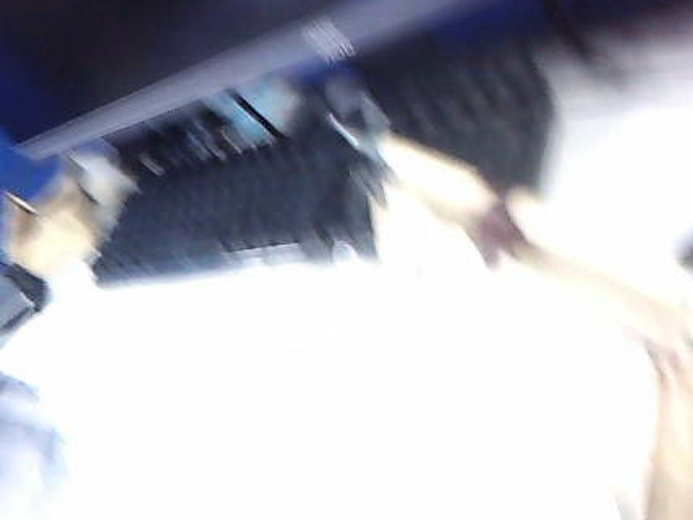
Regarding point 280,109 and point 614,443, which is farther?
point 280,109

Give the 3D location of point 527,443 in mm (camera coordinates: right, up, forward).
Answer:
(83, -84, 349)

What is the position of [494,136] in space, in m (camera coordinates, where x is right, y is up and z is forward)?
(0.097, 0.081, 0.494)

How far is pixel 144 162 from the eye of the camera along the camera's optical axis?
29.37 inches

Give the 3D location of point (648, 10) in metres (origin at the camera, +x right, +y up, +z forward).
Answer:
(0.227, 0.188, 0.573)

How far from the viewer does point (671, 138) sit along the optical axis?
48.6 centimetres

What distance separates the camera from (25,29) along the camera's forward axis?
533 mm

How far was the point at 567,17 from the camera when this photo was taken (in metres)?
0.555

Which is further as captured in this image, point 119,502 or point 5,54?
point 5,54

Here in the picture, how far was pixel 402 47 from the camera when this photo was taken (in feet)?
2.012

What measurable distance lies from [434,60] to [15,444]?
18.33 inches

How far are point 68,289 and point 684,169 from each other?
1.841 ft

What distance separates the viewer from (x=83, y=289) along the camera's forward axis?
2.351 feet

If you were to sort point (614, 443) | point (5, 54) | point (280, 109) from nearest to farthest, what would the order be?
1. point (614, 443)
2. point (5, 54)
3. point (280, 109)

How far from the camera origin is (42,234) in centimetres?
75.9

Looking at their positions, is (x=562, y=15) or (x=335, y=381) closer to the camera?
(x=335, y=381)

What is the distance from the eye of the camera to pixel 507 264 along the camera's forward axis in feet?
1.004

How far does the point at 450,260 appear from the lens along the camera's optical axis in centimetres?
34.4

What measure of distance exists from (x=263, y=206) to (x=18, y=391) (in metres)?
0.291

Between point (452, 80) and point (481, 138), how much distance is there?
0.240 feet

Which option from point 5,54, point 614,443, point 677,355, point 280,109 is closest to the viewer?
point 677,355

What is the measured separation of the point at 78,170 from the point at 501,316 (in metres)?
0.636

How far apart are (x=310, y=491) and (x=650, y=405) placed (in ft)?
0.736
